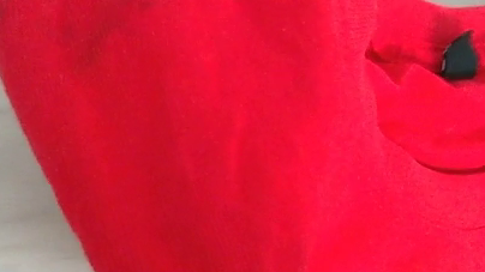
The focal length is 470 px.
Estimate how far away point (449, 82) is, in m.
0.181
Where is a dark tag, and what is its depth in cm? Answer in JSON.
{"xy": [459, 56], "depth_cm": 18.2}
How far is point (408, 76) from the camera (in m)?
0.173
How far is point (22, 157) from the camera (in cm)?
16.3
